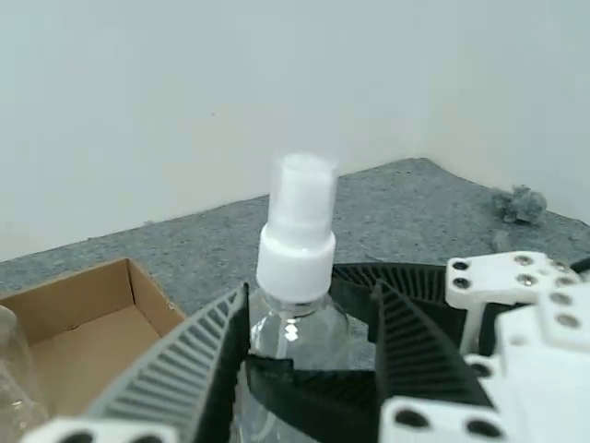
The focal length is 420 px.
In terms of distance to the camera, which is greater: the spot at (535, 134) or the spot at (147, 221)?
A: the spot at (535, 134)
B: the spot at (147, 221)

A

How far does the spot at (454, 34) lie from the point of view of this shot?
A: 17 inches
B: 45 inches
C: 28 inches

C

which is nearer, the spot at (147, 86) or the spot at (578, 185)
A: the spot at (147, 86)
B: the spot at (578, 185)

A

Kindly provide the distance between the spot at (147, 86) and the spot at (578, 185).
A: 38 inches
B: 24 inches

B

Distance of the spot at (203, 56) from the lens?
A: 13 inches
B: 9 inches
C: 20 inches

C

